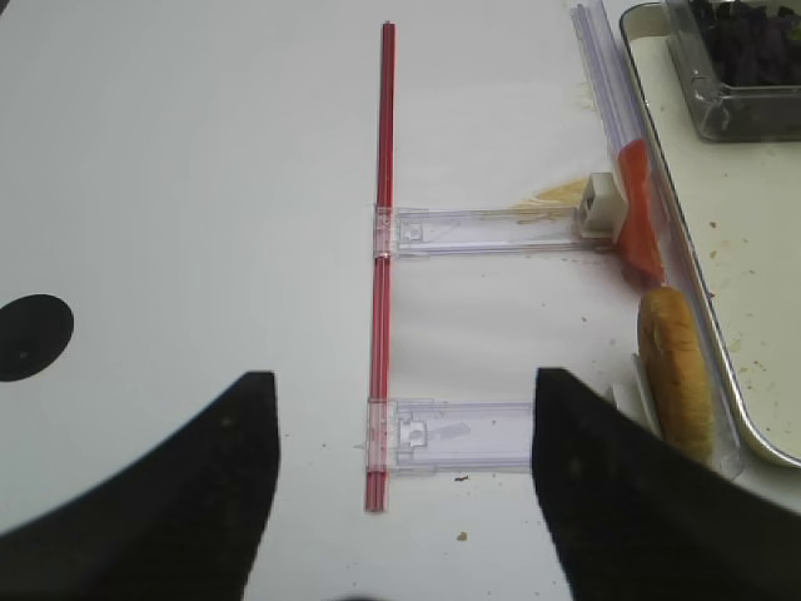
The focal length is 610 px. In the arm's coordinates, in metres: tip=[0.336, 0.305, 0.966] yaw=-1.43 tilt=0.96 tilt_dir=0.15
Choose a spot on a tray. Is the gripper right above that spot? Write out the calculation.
Tray: pixel (751, 251)
Spot straight below the gripper: (410, 571)
Error right in the image ≈ 0.214 m
Error up in the image ≈ 0.176 m
Image right, in the arm's axes = (cos(yaw), sin(yaw)) = (cos(-1.43), sin(-1.43)) = (0.140, -0.990)
Image up, in the arm's axes = (-sin(yaw), cos(yaw)) = (0.990, 0.140)
Move = error right × image right + error up × image up = 0.214 × (0.140, -0.990) + 0.176 × (0.990, 0.140) = (0.204, -0.187) m
Target = tip + move = (0.336, 0.305) + (0.204, -0.187) = (0.540, 0.118) m
Distance to move = √(0.204² + (-0.187)²) = 0.277 m
Lined up (within 0.02 m)? 0.277 ≥ 0.02, so no
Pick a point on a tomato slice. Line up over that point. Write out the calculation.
Tomato slice: pixel (640, 205)
Spot straight below the gripper: (410, 571)
Error right in the image ≈ 0.134 m
Error up in the image ≈ 0.179 m
Image right, in the arm's axes = (cos(yaw), sin(yaw)) = (cos(-1.43), sin(-1.43)) = (0.140, -0.990)
Image up, in the arm's axes = (-sin(yaw), cos(yaw)) = (0.990, 0.140)
Move = error right × image right + error up × image up = 0.134 × (0.140, -0.990) + 0.179 × (0.990, 0.140) = (0.196, -0.108) m
Target = tip + move = (0.336, 0.305) + (0.196, -0.108) = (0.532, 0.197) m
Distance to move = √(0.196² + (-0.108)²) = 0.224 m
Lined up before the move (within 0.02 m)? 0.224 ≥ 0.02, so no
